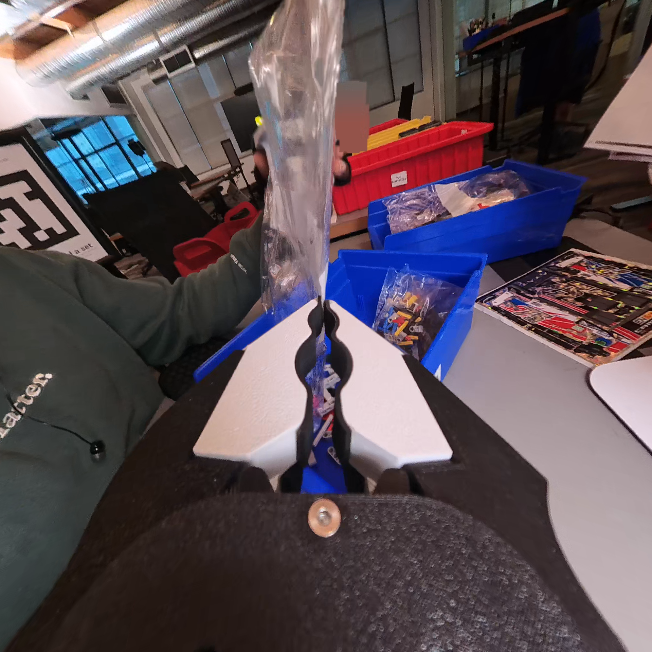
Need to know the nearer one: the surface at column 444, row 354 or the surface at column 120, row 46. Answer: surface at column 444, row 354
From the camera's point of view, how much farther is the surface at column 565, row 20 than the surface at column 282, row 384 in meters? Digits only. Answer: 2.02
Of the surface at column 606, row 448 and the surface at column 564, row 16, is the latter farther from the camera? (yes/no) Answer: Yes
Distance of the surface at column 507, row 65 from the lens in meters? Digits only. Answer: 3.06
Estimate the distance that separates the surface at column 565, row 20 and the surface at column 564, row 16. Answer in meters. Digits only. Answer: 0.03
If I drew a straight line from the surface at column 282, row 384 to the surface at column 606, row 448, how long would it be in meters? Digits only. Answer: 0.29
